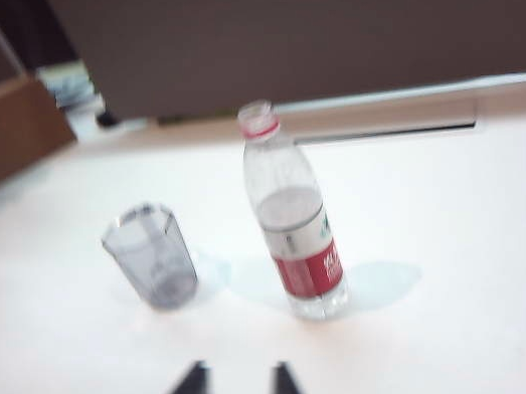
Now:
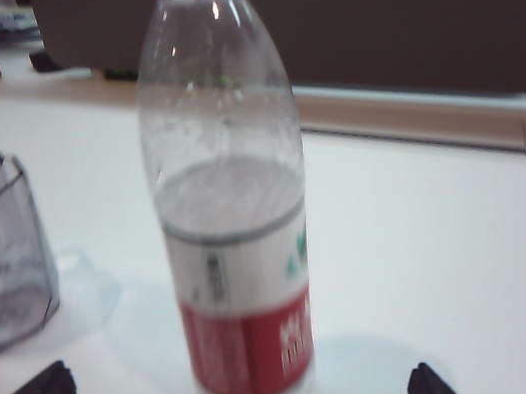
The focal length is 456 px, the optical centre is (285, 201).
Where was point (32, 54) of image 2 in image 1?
[98, 117]
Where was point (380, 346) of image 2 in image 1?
[381, 266]
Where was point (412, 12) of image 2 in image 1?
[379, 36]
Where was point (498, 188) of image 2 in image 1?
[453, 157]
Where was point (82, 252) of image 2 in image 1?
[198, 250]
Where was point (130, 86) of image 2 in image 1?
[180, 126]
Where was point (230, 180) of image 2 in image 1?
[289, 199]
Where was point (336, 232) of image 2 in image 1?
[349, 208]
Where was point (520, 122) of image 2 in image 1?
[473, 100]
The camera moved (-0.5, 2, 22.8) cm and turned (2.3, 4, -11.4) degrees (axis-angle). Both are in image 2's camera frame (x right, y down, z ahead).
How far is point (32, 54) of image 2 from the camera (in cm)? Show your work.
Match in image 1: (98, 117)
Lens distortion: small
Without the rotation = (98, 117) rotated by (-2.3, -4, 11.4) degrees = (81, 94)
Parallax in x = 81 − 32 = 49 px
Pixels from centre = 81 − 285 = -204 px
Depth = (focal length × move right − pixels from centre × move ahead) ÷ parallax = (456 × (-0.5) − (-204) × 22.8) ÷ 49 = (-228 − (-4651.2)) ÷ 49 = 4423.2 ÷ 49 = 90.3 cm
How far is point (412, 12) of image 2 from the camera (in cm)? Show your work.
Match in image 1: (379, 36)
Lens distortion: small
Without the rotation = (379, 36) rotated by (-2.3, -4, 11.4) degrees = (373, 76)
Parallax in y = 76 − 12 = 64 px
Pixels from centre = 76 − 201 = -125 px
Depth = (focal length × move down − pixels from centre × move ahead) ÷ parallax = (456 × 2 − (-125) × 22.8) ÷ 64 = (912 − (-2850)) ÷ 64 = 3762 ÷ 64 = 58.8 cm
